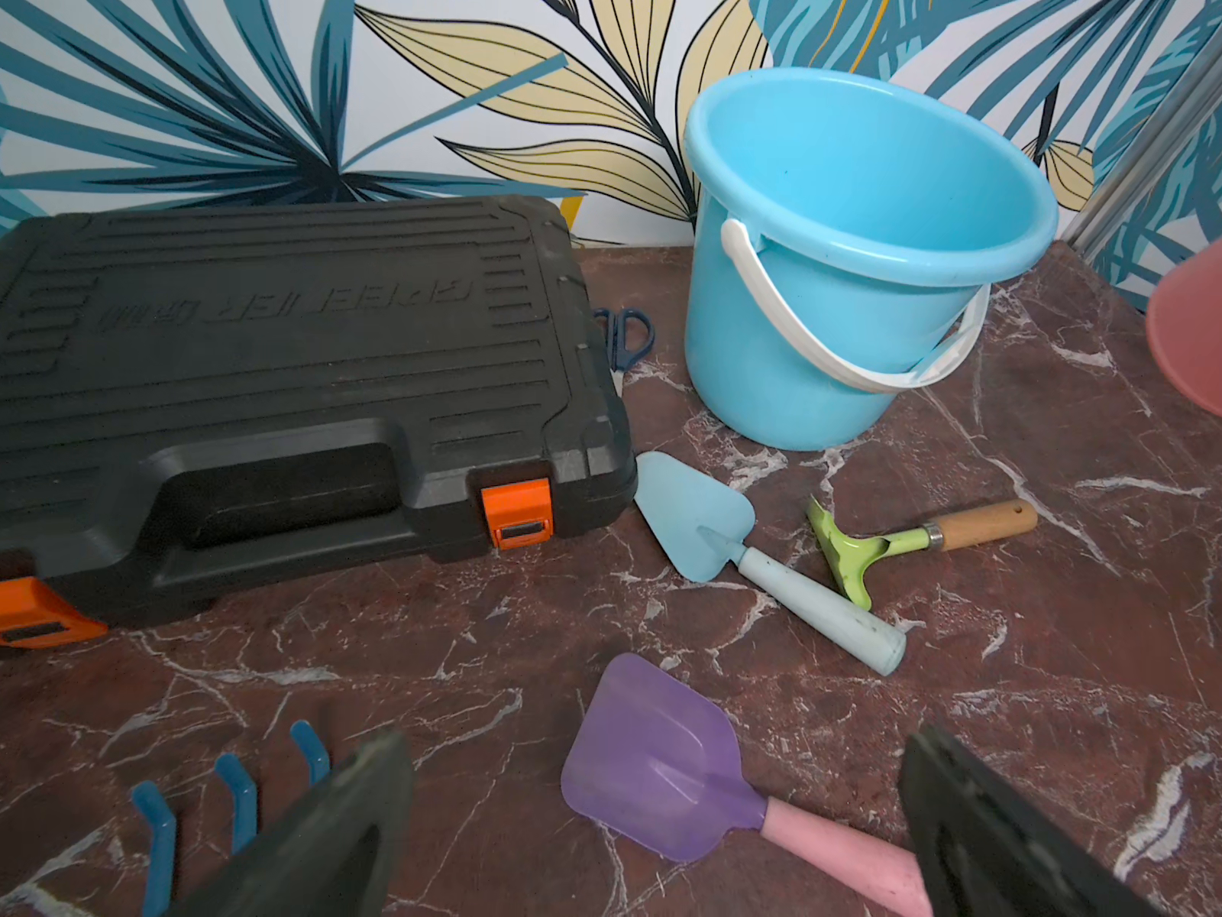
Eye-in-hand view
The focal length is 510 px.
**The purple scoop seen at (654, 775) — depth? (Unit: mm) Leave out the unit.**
264

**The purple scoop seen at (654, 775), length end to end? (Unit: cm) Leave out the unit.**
10.0

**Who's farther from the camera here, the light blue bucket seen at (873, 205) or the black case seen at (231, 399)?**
light blue bucket

